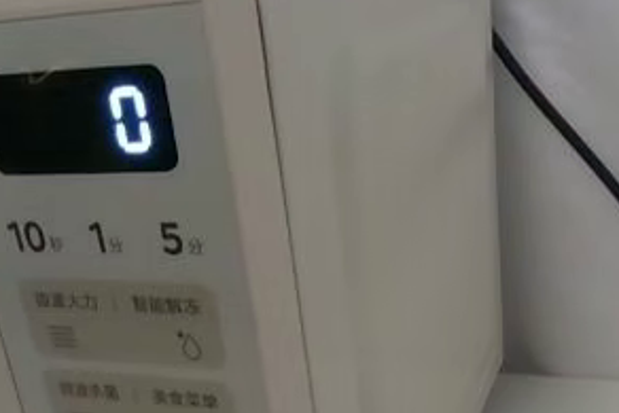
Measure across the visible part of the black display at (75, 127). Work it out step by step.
Real span ≈ 2.3 cm
Endpoints: (74, 70), (77, 171)
Apparent span = sqrt((77 - 74)^2 + (171 - 70)^2) = 101 px
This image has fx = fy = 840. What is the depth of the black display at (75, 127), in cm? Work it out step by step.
Depth = focal length * real span / apparent span = 840 * 2.3 / 101 = 19.1 cm
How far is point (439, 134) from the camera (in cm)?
33.9
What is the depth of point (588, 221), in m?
0.467
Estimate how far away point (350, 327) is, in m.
0.250
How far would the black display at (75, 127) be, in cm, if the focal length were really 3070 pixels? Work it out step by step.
Depth = focal length * real span / apparent span = 3070 * 2.3 / 101 = 69.9 cm
